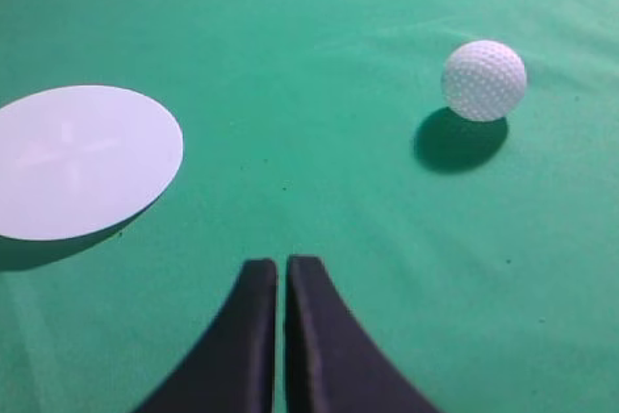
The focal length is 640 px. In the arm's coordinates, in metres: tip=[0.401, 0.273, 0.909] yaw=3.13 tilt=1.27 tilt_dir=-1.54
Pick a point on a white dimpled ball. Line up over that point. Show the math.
White dimpled ball: at (484, 80)
Going straight down, the gripper lands: below the image
Gap right in the image ~ 0.086 m
Gap up in the image ~ 0.181 m
Image right, in the arm's axes = (cos(yaw), sin(yaw)) = (cos(3.13), sin(3.13)) = (-1.000, 0.012)
Image up, in the arm's axes = (-sin(yaw), cos(yaw)) = (-0.012, -1.000)
Move = gap right * image right + gap up * image up = 0.086 * (-1.000, 0.012) + 0.181 * (-0.012, -1.000) = (-0.088, -0.180) m
Target = tip + move = (0.401, 0.273) + (-0.088, -0.180) = (0.313, 0.093) m
Length of the move = sqrt((-0.088)**2 + (-0.180)**2) = 0.200 m
Lined up before the move (within 0.02 m)? 0.200 >= 0.02, so no
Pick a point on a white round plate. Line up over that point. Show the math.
White round plate: at (66, 162)
Going straight down, the gripper lands: below the image
Gap right in the image ~ -0.129 m
Gap up in the image ~ 0.187 m
Image right, in the arm's axes = (cos(yaw), sin(yaw)) = (cos(3.13), sin(3.13)) = (-1.000, 0.012)
Image up, in the arm's axes = (-sin(yaw), cos(yaw)) = (-0.012, -1.000)
Move = gap right * image right + gap up * image up = -0.129 * (-1.000, 0.012) + 0.187 * (-0.012, -1.000) = (0.127, -0.189) m
Target = tip + move = (0.401, 0.273) + (0.127, -0.189) = (0.528, 0.084) m
Length of the move = sqrt(0.127**2 + (-0.189)**2) = 0.228 m
Lined up before the move (within 0.02 m)? 0.228 >= 0.02, so no
